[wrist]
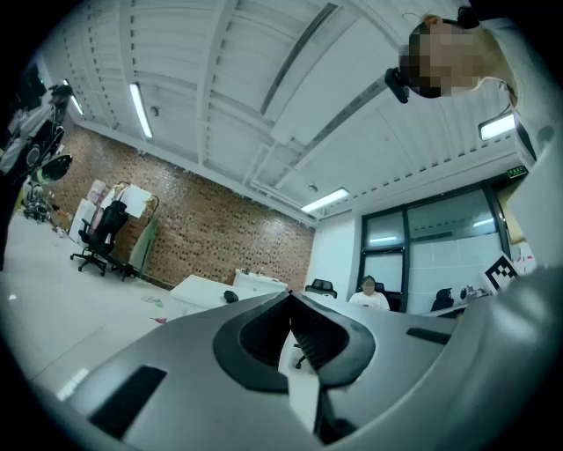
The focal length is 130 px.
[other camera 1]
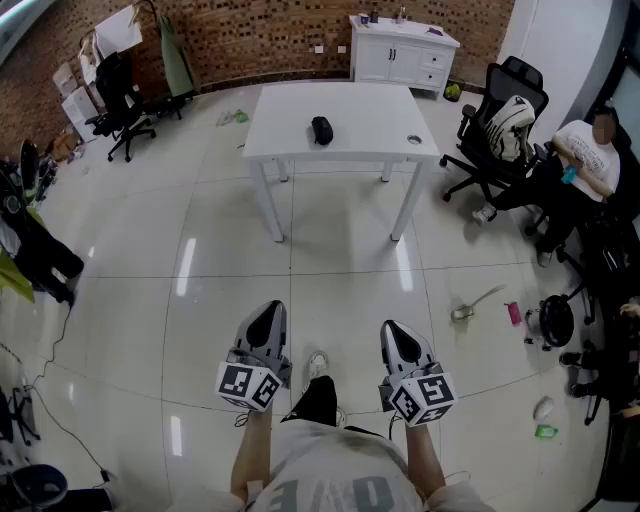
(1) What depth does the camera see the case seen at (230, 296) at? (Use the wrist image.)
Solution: As far as I can tell, the case seen at (230, 296) is 69cm from the camera.
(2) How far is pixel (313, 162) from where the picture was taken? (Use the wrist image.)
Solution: Pixel (313, 162) is at a depth of 218cm.
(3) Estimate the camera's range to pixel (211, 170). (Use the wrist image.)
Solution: Pixel (211, 170) lies at roughly 264cm from the camera.
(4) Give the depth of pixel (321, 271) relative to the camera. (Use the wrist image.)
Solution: The distance from the camera to pixel (321, 271) is 298cm.
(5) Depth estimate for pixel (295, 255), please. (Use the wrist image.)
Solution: In camera coordinates, pixel (295, 255) has a depth of 333cm.
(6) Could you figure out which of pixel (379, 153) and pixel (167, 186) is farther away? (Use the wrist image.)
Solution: From the camera's viewpoint, the farther of pixel (379, 153) and pixel (167, 186) is pixel (167, 186).
